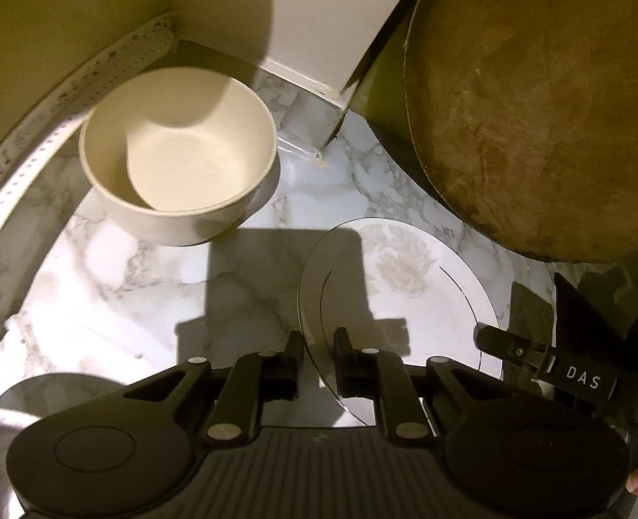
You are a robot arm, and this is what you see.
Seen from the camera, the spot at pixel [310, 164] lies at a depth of 9.9 inches.
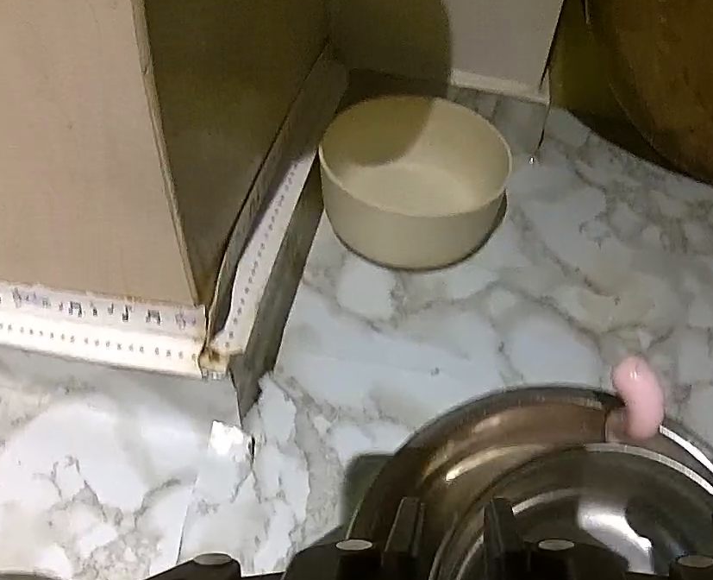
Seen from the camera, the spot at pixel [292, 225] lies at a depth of 13.5 inches.
